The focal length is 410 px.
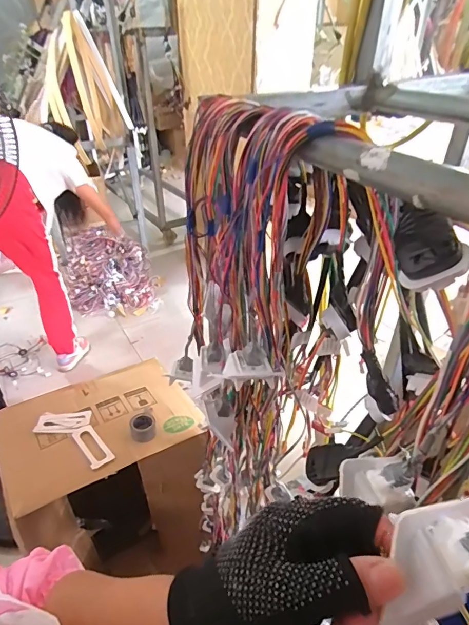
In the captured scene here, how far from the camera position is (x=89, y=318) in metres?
2.103

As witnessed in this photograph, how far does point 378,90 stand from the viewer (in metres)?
0.527

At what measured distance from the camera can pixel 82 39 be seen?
193.0 centimetres

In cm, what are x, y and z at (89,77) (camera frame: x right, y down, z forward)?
(-71.3, -112.4, 212.7)

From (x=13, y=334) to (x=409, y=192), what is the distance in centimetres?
211.0

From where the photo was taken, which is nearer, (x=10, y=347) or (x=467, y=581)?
(x=467, y=581)

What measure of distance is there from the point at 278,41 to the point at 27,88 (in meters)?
1.474

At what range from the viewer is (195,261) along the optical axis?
50.8cm

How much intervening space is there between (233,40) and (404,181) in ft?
6.608

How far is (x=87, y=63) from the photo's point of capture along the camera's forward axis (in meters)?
2.071

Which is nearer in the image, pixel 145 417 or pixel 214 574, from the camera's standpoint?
pixel 214 574

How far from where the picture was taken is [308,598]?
18.3 centimetres

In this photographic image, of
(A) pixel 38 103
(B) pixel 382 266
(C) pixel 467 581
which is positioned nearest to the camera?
(C) pixel 467 581

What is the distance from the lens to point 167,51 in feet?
7.805

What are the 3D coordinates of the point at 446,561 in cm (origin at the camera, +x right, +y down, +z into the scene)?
(9.7, 11.5, 18.1)

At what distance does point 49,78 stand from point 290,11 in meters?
1.127

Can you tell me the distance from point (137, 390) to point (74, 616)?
0.632 meters

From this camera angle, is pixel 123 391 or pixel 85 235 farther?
pixel 85 235

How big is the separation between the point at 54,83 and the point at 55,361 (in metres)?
1.296

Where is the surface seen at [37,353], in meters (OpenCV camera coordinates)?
(-0.914, 0.196, 1.859)

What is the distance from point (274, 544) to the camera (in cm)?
20.5

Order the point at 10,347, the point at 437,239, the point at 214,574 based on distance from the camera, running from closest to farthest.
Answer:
the point at 214,574 < the point at 437,239 < the point at 10,347

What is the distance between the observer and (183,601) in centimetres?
21.1
